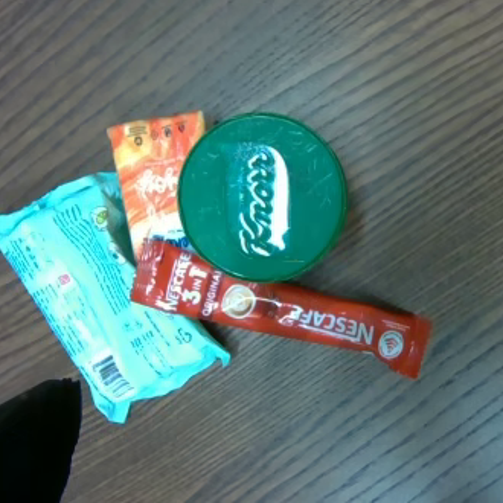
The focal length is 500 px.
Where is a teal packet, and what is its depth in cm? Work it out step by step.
Position in the image: (137, 349)
Opposite edges: (48, 194), (169, 390)
Apparent span = √((169 − 48)² + (390 − 194)²) = 230 px
True span ≈ 12.3 cm
Distance = focal length × true span ÷ apparent span = 500 × 12.3 ÷ 230 = 26.7 cm
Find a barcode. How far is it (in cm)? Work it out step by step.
Position in the image: (115, 383)
Opposite edges: (101, 361), (123, 396)
Apparent span = √((123 − 101)² + (396 − 361)²) = 41 px
True span ≈ 2.2 cm
Distance = focal length × true span ÷ apparent span = 500 × 2.2 ÷ 41 = 26.8 cm
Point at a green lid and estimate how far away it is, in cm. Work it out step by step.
Position in the image: (264, 185)
Opposite edges: (202, 138), (321, 257)
Apparent span = √((321 − 202)² + (257 − 138)²) = 168 px
True span ≈ 6.6 cm
Distance = focal length × true span ÷ apparent span = 500 × 6.6 ÷ 168 = 19.6 cm
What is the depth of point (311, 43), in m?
0.268
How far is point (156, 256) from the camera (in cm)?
24.6
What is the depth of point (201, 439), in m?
0.285
